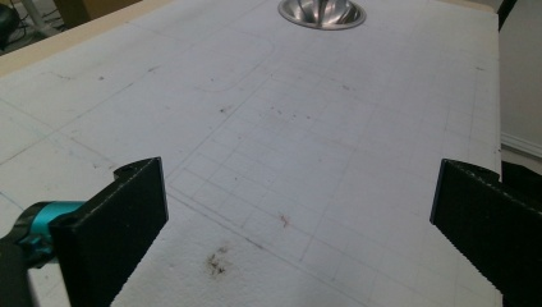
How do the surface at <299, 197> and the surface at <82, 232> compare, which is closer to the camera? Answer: the surface at <82, 232>
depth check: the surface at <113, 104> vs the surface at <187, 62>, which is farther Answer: the surface at <187, 62>
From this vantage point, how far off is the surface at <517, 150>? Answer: 113.0 cm
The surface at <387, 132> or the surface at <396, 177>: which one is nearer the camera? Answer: the surface at <396, 177>
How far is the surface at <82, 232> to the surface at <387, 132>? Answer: 27.2 cm
